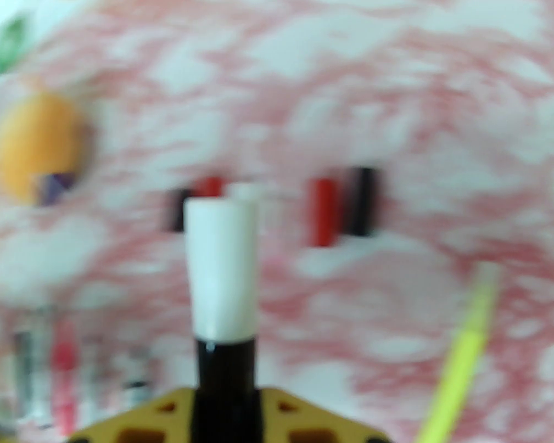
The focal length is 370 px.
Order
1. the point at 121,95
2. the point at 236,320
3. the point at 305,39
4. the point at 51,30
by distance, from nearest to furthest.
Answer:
the point at 236,320 → the point at 305,39 → the point at 121,95 → the point at 51,30

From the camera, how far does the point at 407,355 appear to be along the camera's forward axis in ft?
0.585

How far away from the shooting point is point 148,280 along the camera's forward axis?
0.260m

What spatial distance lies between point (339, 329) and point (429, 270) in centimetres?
5.9

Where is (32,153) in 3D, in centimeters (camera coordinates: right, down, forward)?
(-20.1, -5.8, 25.1)

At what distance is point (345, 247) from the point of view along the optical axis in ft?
0.674

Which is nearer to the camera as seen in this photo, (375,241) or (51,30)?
(375,241)

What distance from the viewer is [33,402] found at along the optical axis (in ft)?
0.916

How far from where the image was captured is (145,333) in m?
0.252

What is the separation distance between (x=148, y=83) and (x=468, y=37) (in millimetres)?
272

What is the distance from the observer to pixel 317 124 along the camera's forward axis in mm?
227

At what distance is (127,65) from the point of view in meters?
0.329

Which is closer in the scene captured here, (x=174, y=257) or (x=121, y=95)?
(x=174, y=257)

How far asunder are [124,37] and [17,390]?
0.440 m

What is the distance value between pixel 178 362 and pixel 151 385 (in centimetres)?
3.4

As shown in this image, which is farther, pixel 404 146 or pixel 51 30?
pixel 51 30

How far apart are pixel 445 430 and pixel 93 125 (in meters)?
0.388

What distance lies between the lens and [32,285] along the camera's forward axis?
331mm

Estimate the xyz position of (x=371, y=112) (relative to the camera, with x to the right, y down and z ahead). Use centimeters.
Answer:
(6.0, -6.6, 21.4)

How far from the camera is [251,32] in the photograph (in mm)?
267

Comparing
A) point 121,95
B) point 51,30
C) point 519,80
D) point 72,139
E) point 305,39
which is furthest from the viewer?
point 51,30

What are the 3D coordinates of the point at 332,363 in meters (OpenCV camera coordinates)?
(0.033, 0.079, 0.194)

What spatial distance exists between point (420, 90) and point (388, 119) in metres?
0.030
